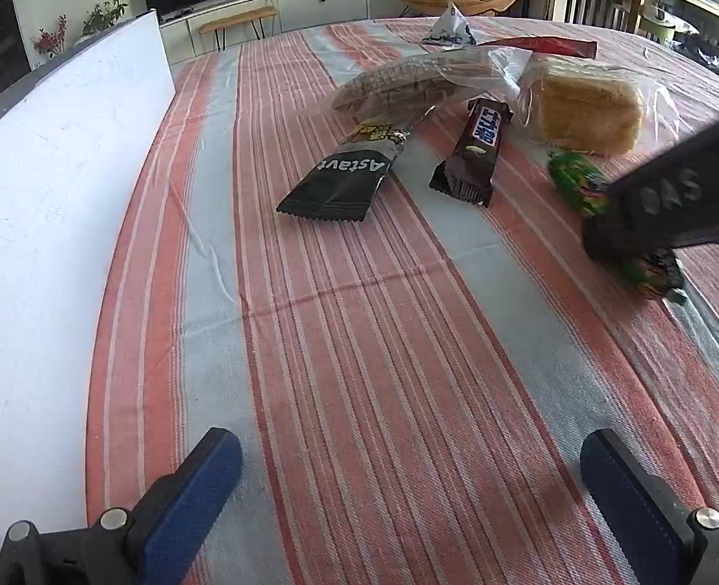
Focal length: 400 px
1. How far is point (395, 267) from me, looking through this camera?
6.2 in
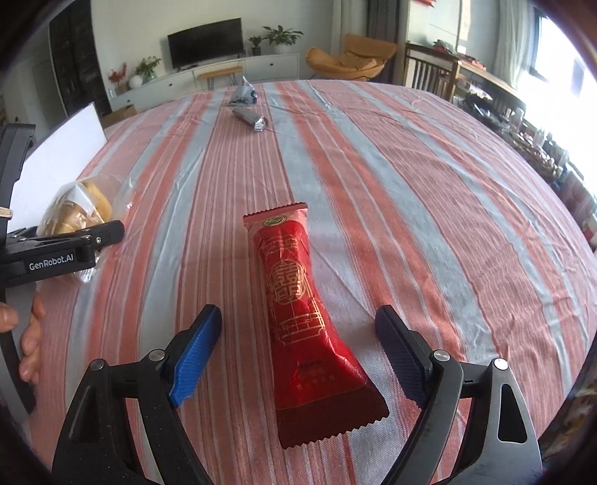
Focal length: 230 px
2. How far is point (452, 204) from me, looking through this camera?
6.9 in
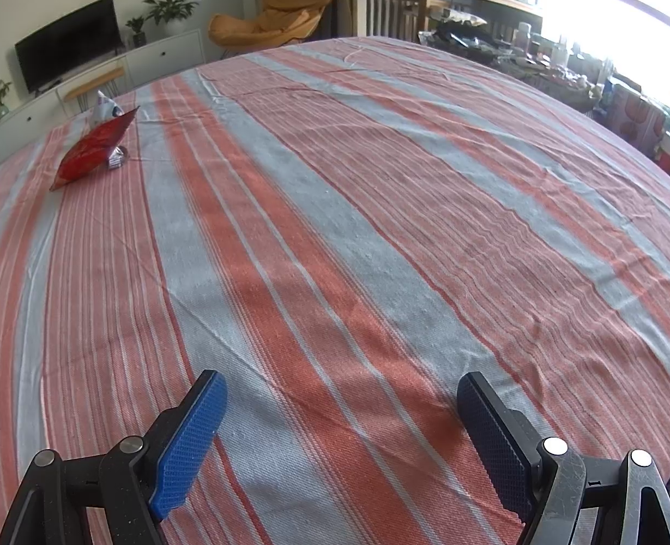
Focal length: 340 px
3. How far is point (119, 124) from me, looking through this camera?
7.6 in
